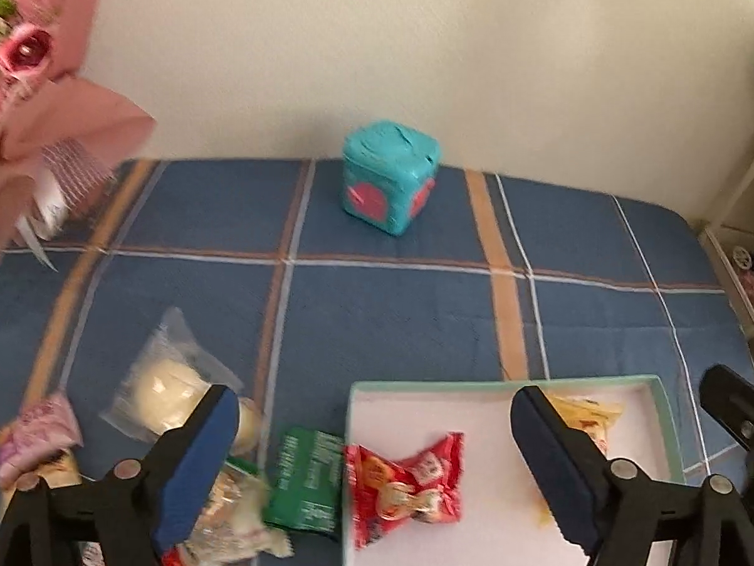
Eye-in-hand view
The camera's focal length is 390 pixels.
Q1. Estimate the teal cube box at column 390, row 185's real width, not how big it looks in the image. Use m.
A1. 0.10 metres

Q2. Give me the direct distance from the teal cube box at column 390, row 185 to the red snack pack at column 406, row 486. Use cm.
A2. 26 centimetres

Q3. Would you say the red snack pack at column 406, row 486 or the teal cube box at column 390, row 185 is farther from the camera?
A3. the teal cube box

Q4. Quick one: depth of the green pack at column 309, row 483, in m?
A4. 0.23 metres

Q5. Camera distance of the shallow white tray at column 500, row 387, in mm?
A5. 300 millimetres

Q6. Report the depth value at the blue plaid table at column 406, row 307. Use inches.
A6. 13 inches

